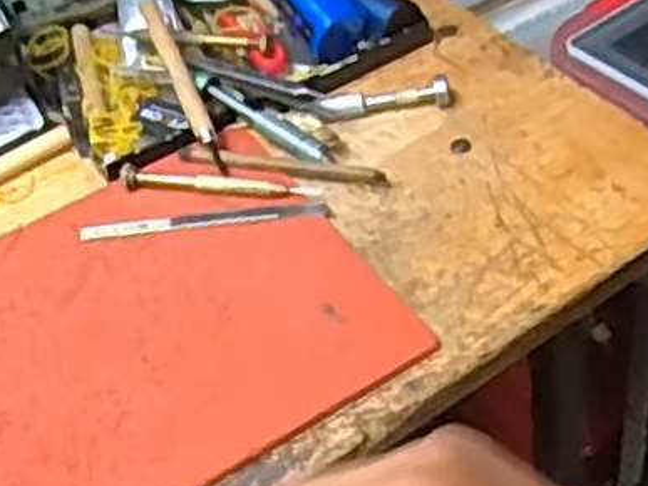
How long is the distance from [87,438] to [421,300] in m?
0.161

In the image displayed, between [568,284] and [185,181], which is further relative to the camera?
[185,181]

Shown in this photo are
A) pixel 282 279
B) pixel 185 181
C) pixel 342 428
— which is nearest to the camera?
pixel 342 428

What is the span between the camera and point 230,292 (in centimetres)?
50.5

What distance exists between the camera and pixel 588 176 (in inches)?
20.75

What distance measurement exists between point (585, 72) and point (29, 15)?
34.7cm

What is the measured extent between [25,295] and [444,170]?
0.220 metres

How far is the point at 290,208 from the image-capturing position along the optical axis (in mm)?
541

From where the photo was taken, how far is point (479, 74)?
0.594 m

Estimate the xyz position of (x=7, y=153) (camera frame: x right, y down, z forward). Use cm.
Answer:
(-17.7, -5.0, 59.3)

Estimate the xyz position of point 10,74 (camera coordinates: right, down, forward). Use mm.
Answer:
(-182, -98, 616)

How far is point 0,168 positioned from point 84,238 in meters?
0.085

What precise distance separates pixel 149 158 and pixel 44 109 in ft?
0.267

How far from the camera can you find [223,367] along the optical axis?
47.5 centimetres

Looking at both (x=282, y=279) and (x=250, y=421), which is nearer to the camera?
(x=250, y=421)

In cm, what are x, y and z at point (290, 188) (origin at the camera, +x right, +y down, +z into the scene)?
(-1.7, -2.9, 55.1)

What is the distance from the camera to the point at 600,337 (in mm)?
951

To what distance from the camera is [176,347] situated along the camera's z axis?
487 mm

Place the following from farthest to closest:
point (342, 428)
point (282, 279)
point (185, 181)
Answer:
point (185, 181) > point (282, 279) > point (342, 428)

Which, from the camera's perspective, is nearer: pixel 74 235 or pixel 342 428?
pixel 342 428

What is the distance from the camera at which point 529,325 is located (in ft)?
1.554

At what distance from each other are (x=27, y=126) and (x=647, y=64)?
363mm

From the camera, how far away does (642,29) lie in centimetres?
63.3
